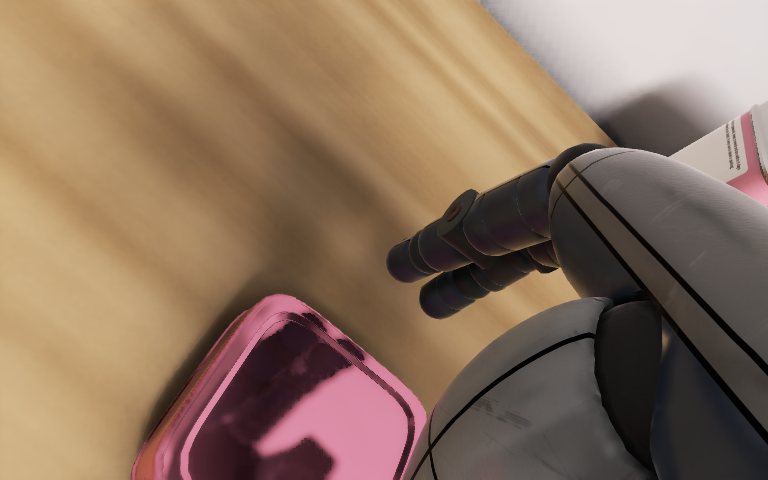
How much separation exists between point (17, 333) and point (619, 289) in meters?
0.16

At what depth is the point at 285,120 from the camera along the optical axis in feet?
0.88

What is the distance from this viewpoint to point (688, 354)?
7.0 cm

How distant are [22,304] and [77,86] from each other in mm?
81

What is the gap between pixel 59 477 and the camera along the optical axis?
0.539ft

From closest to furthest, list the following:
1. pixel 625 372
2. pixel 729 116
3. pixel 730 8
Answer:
pixel 625 372, pixel 730 8, pixel 729 116

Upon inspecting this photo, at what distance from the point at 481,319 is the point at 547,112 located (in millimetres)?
183

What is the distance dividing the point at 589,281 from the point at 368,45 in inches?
10.09

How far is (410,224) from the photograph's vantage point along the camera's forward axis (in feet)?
0.94

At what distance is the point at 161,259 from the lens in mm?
208

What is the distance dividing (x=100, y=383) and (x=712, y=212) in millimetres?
163

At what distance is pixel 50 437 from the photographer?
16.7cm

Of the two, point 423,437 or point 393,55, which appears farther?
point 393,55

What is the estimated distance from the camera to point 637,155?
111mm

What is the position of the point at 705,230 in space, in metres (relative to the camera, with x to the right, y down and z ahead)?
(0.042, -0.001, 0.082)

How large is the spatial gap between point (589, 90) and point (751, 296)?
16.51 inches

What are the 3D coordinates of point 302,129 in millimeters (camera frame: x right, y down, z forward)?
(-35, -48, 272)

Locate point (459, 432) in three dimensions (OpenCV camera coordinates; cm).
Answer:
(1.0, 2.7, 8.8)

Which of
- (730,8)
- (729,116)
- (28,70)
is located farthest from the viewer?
(729,116)

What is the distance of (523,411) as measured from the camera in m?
0.08

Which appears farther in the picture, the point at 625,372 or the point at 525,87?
the point at 525,87

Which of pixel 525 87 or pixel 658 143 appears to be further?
pixel 658 143

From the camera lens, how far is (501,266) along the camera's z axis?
18.5cm
